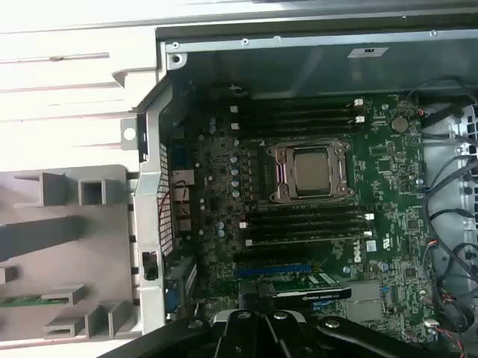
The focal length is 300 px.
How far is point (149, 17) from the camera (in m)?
0.379
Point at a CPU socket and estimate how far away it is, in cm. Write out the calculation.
Pixel: (311, 173)
Edges: (276, 173), (345, 169)
Apparent span = √((345 - 276)² + (173 - 169)²) = 69 px
Real span ≈ 8.3 cm
Distance = focal length · real span / apparent span = 300 · 8.3 / 69 = 36.1 cm
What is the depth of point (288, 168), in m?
0.353
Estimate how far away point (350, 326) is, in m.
0.105
